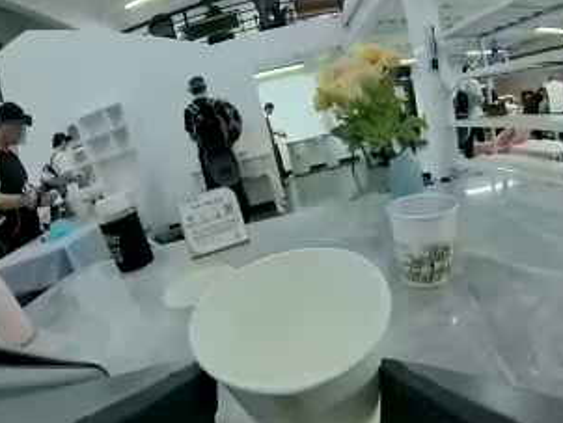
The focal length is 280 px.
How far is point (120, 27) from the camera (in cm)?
411.2
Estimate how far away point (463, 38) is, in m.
2.219
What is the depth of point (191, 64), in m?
3.170
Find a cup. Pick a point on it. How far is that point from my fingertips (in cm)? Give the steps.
Where the fingertips would meet: pixel (278, 355), depth ≈ 10.7 cm
Cup: pixel (424, 220), depth ≈ 25.3 cm
Ahead = object depth - fingertip depth = 25.3 - 10.7 = 14.6 cm
Right of the fingertips ≈ 12.8 cm
Down from the fingertips ≈ -5.6 cm
Straight-line distance = √(ahead² + right² + down²) = √(14.6² + 12.8² + (-5.6)²) = 20.2 cm
